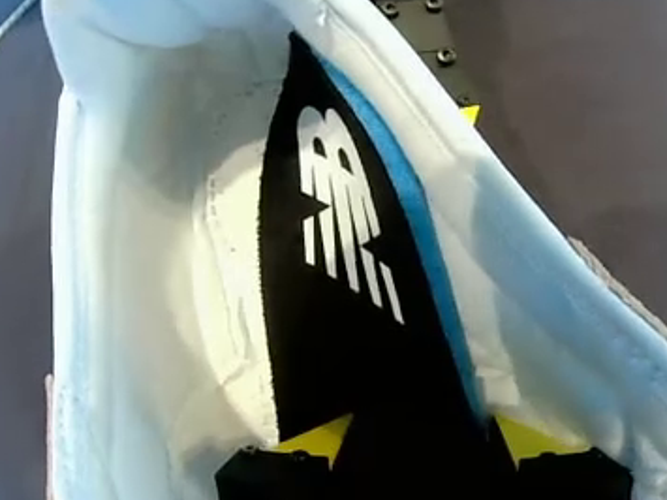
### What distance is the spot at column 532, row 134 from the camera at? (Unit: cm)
13.9cm

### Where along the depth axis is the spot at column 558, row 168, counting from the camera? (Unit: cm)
13.5cm

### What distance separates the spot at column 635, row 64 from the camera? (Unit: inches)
5.3in

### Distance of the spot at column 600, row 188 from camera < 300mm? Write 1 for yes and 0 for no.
1

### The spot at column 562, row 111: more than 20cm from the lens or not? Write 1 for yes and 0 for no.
0

